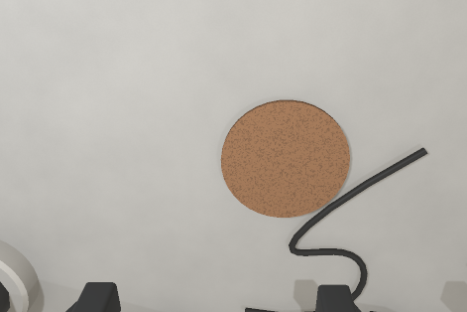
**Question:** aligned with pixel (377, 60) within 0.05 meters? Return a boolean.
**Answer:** false

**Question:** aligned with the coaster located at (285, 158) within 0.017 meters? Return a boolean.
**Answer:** false

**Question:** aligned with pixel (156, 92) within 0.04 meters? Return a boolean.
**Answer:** false

